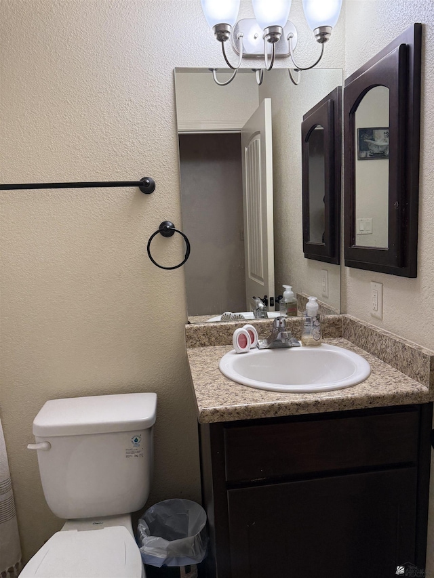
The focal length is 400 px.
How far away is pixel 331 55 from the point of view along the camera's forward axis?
146cm

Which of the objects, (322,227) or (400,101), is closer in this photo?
(400,101)

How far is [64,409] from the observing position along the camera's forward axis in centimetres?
138

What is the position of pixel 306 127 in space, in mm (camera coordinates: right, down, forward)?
(330, -596, 1477)

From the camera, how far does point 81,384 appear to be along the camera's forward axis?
4.98ft

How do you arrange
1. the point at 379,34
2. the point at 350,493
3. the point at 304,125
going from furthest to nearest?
the point at 304,125, the point at 379,34, the point at 350,493

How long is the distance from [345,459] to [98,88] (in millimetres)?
1414

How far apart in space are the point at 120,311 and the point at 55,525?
0.88m

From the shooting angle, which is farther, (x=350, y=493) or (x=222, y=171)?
(x=222, y=171)

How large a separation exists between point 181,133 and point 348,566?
1441 mm

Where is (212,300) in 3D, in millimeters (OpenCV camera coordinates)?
(-17, 44, 1521)

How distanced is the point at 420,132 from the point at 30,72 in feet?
4.13

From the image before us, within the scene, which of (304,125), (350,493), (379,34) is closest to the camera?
(350,493)

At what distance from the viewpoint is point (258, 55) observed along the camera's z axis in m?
1.42

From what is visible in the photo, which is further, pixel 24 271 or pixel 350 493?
pixel 24 271

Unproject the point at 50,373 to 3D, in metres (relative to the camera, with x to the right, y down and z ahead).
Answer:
(-0.62, 0.32, 1.50)

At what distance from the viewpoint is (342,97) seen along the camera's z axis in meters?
1.46

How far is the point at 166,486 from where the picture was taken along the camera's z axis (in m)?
1.61

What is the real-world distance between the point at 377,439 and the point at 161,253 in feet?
3.06

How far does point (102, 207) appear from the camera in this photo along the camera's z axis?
1446mm

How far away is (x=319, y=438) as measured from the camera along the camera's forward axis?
1019mm

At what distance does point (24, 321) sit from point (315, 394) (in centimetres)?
107

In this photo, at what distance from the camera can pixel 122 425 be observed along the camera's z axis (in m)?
1.30
